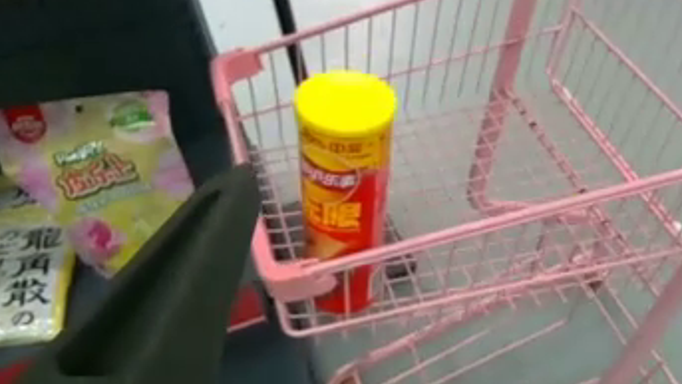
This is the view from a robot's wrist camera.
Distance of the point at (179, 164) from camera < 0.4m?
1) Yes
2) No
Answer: 2)
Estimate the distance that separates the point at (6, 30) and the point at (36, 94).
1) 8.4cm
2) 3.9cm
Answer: 1)
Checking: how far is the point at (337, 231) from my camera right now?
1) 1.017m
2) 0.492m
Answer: 2)
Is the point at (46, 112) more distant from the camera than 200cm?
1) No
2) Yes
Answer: 1)
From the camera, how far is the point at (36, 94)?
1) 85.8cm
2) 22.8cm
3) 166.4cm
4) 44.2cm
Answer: 1)
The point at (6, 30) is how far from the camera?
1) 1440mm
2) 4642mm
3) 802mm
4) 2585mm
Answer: 3)
